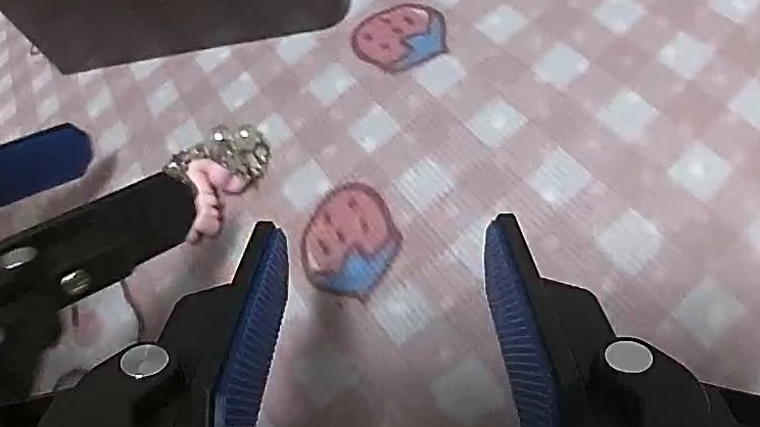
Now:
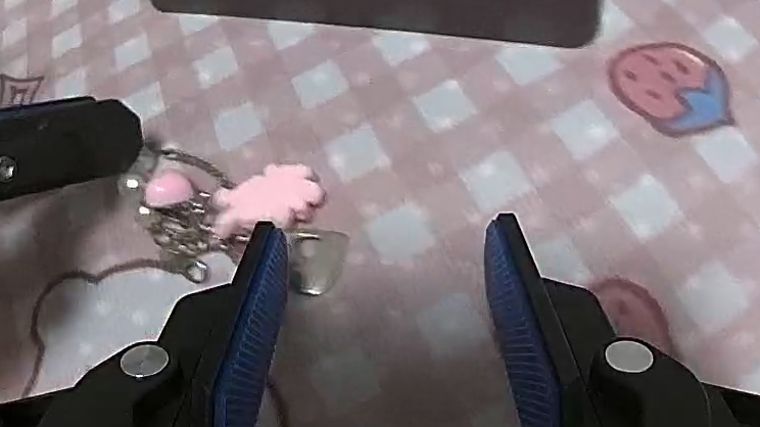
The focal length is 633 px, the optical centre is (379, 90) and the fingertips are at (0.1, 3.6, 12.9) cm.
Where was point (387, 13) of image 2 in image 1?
[209, 36]
